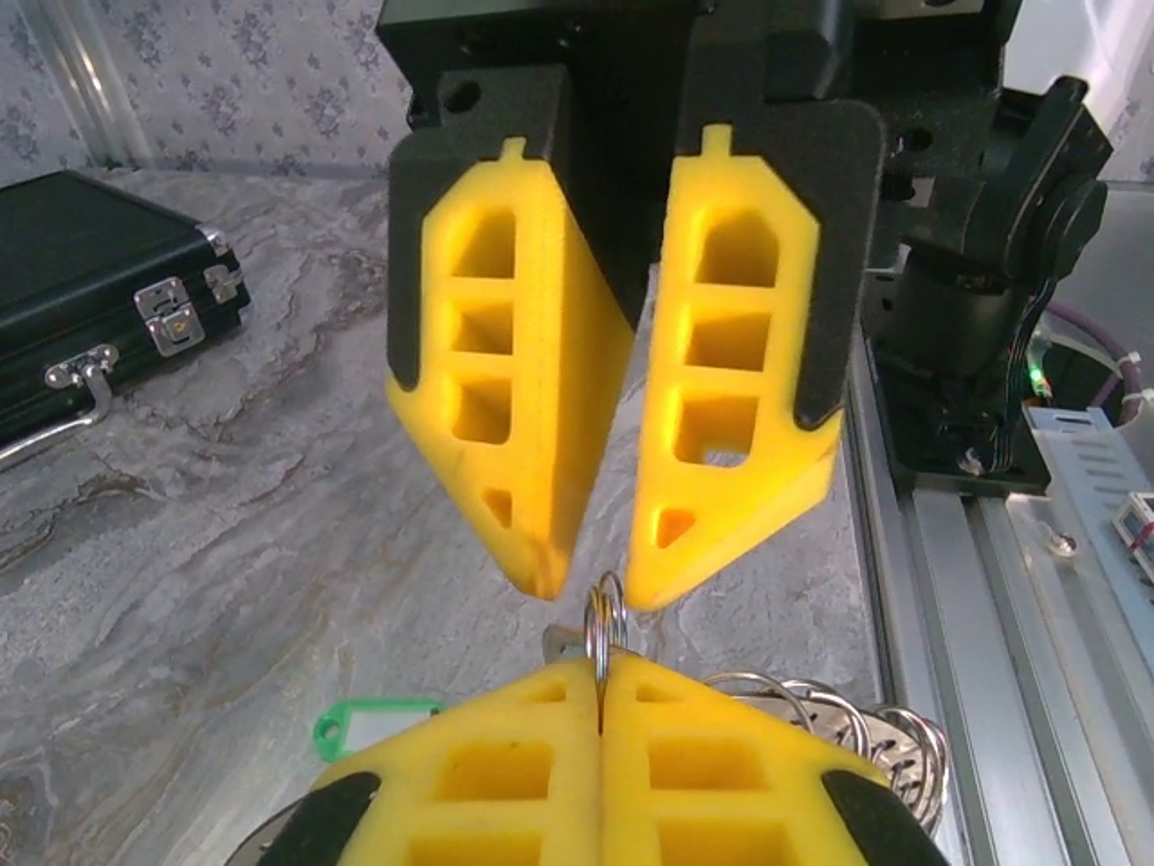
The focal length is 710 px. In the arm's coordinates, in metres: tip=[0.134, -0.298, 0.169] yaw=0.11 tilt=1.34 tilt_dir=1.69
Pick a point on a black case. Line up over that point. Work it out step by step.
Black case: pixel (101, 269)
Going straight down, the gripper lands at: (595, 700)
Offset right in the image ≈ -0.266 m
Offset up in the image ≈ 0.293 m
Image right, in the arm's axes = (cos(yaw), sin(yaw)) = (cos(0.11), sin(0.11)) = (0.994, 0.110)
Image up, in the arm's axes = (-sin(yaw), cos(yaw)) = (-0.110, 0.994)
Move = offset right * image right + offset up * image up = -0.266 * (0.994, 0.110) + 0.293 * (-0.110, 0.994) = (-0.297, 0.262) m
Goal = tip + move = (0.134, -0.298) + (-0.297, 0.262) = (-0.163, -0.036) m
Length of the move = sqrt((-0.297)^2 + 0.262^2) = 0.396 m
Lined up before the move (within 0.02 m)? 0.396 >= 0.02, so no
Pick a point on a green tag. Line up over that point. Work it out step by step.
Green tag: pixel (357, 722)
Going straight down, the gripper lands at: (595, 700)
Offset right in the image ≈ -0.088 m
Offset up in the image ≈ 0.079 m, after correcting for the viewing angle (in raw pixels, the point is below the landing spot)
Image right, in the arm's axes = (cos(yaw), sin(yaw)) = (cos(0.11), sin(0.11)) = (0.994, 0.110)
Image up, in the arm's axes = (-sin(yaw), cos(yaw)) = (-0.110, 0.994)
Move = offset right * image right + offset up * image up = -0.088 * (0.994, 0.110) + 0.079 * (-0.110, 0.994) = (-0.096, 0.069) m
Goal = tip + move = (0.134, -0.298) + (-0.096, 0.069) = (0.038, -0.229) m
Length of the move = sqrt((-0.096)^2 + 0.069^2) = 0.118 m
Lined up before the move (within 0.02 m)? 0.118 >= 0.02, so no
